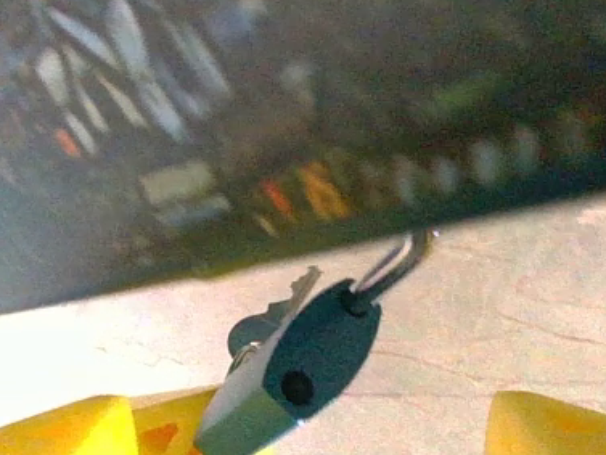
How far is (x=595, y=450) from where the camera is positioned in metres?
0.073

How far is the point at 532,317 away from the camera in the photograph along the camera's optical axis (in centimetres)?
13.0

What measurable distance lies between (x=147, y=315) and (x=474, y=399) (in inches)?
4.78

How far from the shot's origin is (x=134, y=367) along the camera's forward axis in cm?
25.8

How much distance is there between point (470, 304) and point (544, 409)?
0.055 m

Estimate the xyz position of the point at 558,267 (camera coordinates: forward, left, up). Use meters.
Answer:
(0.120, -0.048, -0.007)

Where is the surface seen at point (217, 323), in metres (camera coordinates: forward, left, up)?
(0.201, 0.027, -0.030)

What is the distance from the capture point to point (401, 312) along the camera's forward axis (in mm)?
151

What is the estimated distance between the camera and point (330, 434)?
0.200 meters

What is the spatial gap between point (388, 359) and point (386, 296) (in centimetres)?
2.1

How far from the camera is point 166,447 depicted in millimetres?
109

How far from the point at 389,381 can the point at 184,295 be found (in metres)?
0.073

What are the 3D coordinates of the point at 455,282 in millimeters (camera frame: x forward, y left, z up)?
(137, -33, -12)

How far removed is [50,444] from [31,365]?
28.3 centimetres

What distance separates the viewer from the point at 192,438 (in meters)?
0.109

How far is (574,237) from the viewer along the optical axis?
0.115m

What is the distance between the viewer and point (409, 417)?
172 millimetres
